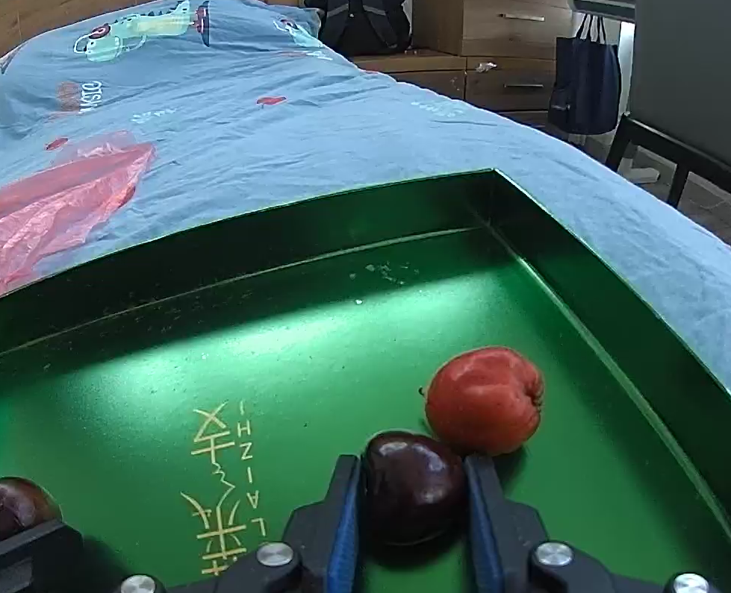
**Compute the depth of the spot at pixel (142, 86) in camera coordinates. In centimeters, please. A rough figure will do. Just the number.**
87

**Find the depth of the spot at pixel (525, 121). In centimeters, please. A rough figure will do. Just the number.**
156

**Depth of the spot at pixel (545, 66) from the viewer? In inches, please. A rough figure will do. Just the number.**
57

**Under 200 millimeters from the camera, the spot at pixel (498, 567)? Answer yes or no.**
yes

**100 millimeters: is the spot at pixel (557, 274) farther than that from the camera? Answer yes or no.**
yes

